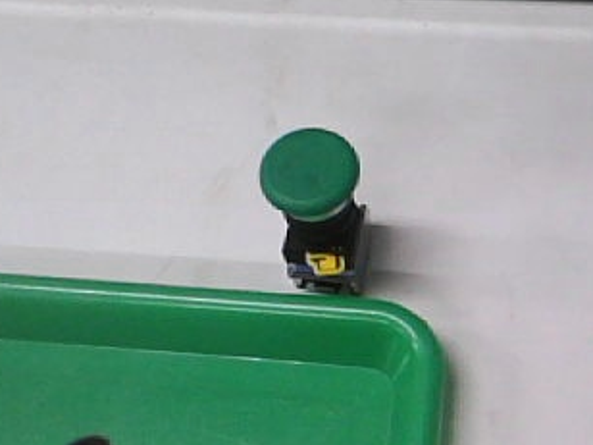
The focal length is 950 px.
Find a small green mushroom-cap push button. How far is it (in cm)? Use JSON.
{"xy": [310, 168], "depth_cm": 35.4}
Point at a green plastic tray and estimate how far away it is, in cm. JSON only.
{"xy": [272, 422], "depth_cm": 38.6}
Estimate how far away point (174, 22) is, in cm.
49.9
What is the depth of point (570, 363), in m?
0.393
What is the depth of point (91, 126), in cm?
46.8
